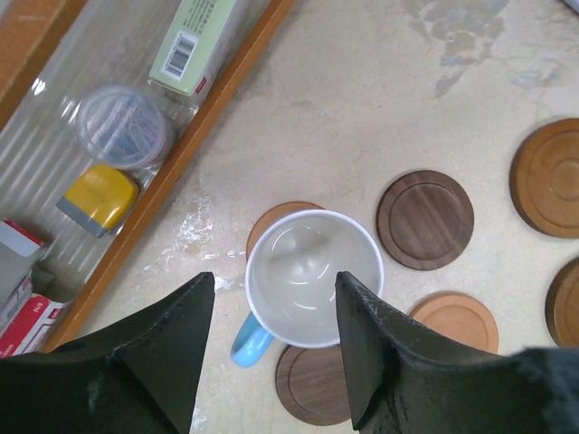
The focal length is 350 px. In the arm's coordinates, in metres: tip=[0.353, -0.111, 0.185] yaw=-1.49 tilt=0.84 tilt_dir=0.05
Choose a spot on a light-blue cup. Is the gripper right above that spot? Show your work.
Light-blue cup: pixel (298, 257)
Spot straight below the gripper: (276, 250)
Gap right in the picture ≈ 0.019 m
Gap up in the picture ≈ -0.007 m
Picture right, in the arm's axes = (cos(yaw), sin(yaw)) = (cos(-1.49), sin(-1.49)) = (0.081, -0.997)
Picture up, in the arm's axes = (-sin(yaw), cos(yaw)) = (0.997, 0.081)
Move = gap right × picture right + gap up × picture up = 0.019 × (0.081, -0.997) + (-0.007) × (0.997, 0.081) = (-0.005, -0.020) m
New position = tip + move = (0.353, -0.111) + (-0.005, -0.020) = (0.348, -0.131) m
Distance to move = √((-0.005)² + (-0.020)²) = 0.021 m
Lined up (within 0.02 m)? 0.021 ≥ 0.02, so no
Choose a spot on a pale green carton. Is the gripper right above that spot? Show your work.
Pale green carton: pixel (204, 27)
Spot straight below the gripper: (276, 250)
Gap right in the picture ≈ -0.051 m
Gap up in the picture ≈ 0.162 m
Picture right, in the arm's axes = (cos(yaw), sin(yaw)) = (cos(-1.49), sin(-1.49)) = (0.081, -0.997)
Picture up, in the arm's axes = (-sin(yaw), cos(yaw)) = (0.997, 0.081)
Move = gap right × picture right + gap up × picture up = -0.051 × (0.081, -0.997) + 0.162 × (0.997, 0.081) = (0.157, 0.064) m
New position = tip + move = (0.353, -0.111) + (0.157, 0.064) = (0.510, -0.047) m
Distance to move = √(0.157² + 0.064²) = 0.170 m
Lined up (within 0.02 m)? 0.170 ≥ 0.02, so no
